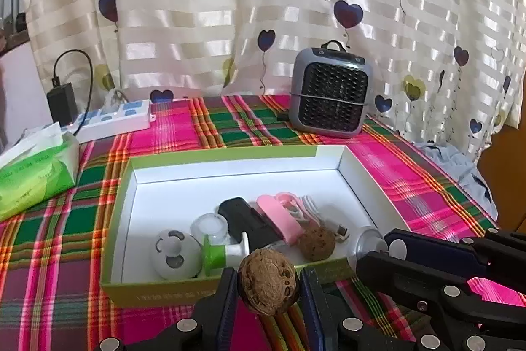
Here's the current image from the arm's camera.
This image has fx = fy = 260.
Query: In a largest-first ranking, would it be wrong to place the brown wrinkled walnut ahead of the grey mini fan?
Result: yes
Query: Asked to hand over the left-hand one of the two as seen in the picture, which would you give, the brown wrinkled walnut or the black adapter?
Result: the black adapter
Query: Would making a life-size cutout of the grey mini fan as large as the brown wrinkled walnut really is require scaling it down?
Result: yes
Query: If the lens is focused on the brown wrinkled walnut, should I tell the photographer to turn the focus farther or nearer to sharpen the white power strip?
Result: farther
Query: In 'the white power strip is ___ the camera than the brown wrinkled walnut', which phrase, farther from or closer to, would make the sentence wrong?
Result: closer to
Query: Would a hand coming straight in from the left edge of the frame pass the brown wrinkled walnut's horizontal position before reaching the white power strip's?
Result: no
